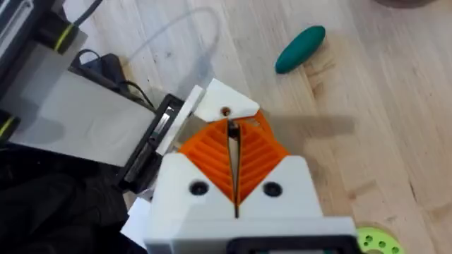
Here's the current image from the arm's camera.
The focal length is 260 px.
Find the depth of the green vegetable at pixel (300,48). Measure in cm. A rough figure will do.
about 38 cm
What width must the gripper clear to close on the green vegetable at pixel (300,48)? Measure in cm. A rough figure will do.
about 3 cm
